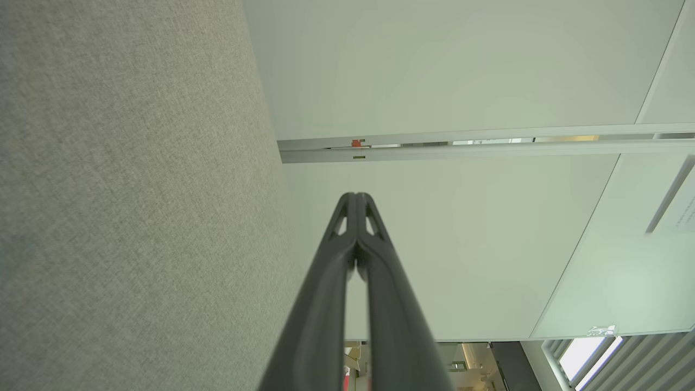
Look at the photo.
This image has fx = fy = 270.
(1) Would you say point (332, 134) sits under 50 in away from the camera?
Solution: yes
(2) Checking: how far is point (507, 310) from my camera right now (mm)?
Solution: approx. 1110 mm
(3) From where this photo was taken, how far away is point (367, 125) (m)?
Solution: approx. 0.720 m
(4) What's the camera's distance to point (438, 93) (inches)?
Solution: approx. 26.3 in
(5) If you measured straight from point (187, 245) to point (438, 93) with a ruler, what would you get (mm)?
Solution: approx. 645 mm
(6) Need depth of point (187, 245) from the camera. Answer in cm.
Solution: approx. 20.3 cm
